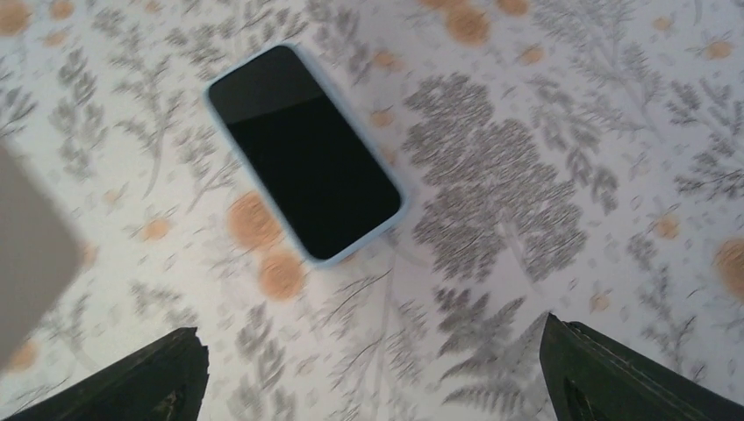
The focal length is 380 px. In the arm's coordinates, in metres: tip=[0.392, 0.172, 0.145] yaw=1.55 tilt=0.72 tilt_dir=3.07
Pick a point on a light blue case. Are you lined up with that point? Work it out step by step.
Light blue case: pixel (305, 59)
Where the gripper would land if it went straight down: (375, 332)
Error right in the image ≈ -0.048 m
Error up in the image ≈ 0.179 m
Image right, in the arm's axes = (cos(yaw), sin(yaw)) = (cos(1.55), sin(1.55)) = (0.021, 1.000)
Image up, in the arm's axes = (-sin(yaw), cos(yaw)) = (-1.000, 0.021)
Move = error right × image right + error up × image up = -0.048 × (0.021, 1.000) + 0.179 × (-1.000, 0.021) = (-0.180, -0.044) m
New position = tip + move = (0.392, 0.172) + (-0.180, -0.044) = (0.212, 0.128) m
Distance to move = √((-0.180)² + (-0.044)²) = 0.185 m
Lined up (within 0.02 m)? 0.185 ≥ 0.02, so no
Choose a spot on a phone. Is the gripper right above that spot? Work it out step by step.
Phone: pixel (329, 184)
Where the gripper would land if it went straight down: (375, 332)
Error right in the image ≈ -0.029 m
Error up in the image ≈ 0.088 m
Image right, in the arm's axes = (cos(yaw), sin(yaw)) = (cos(1.55), sin(1.55)) = (0.021, 1.000)
Image up, in the arm's axes = (-sin(yaw), cos(yaw)) = (-1.000, 0.021)
Move = error right × image right + error up × image up = -0.029 × (0.021, 1.000) + 0.088 × (-1.000, 0.021) = (-0.089, -0.027) m
New position = tip + move = (0.392, 0.172) + (-0.089, -0.027) = (0.303, 0.145) m
Distance to move = √((-0.089)² + (-0.027)²) = 0.093 m
Lined up (within 0.02 m)? 0.093 ≥ 0.02, so no
